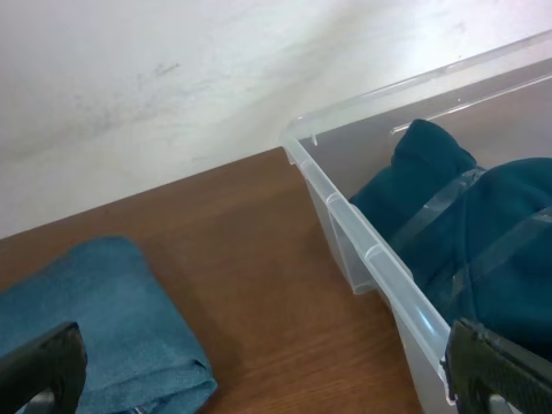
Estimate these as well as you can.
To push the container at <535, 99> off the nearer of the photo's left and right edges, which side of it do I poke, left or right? left
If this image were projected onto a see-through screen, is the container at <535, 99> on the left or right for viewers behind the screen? left
